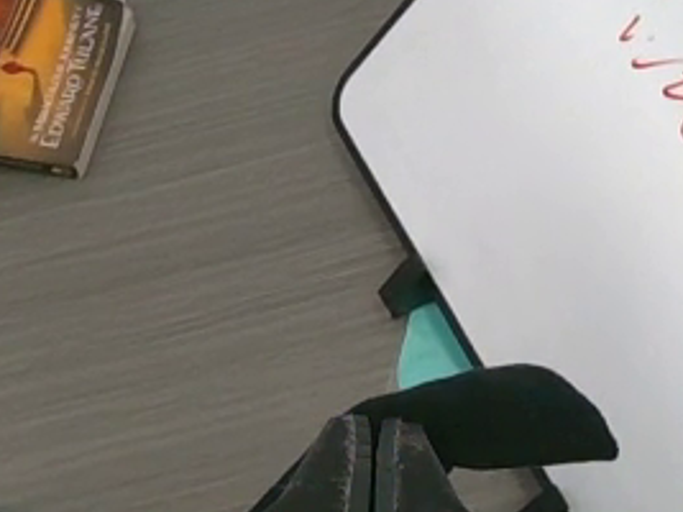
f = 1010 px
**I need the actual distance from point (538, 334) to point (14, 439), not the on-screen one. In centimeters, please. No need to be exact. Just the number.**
29

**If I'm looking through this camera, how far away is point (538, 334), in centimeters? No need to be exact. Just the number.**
48

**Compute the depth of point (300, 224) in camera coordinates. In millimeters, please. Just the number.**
597

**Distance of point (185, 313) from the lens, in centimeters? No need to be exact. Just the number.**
58

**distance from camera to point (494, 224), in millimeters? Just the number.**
510

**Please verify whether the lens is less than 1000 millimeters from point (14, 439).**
Yes.

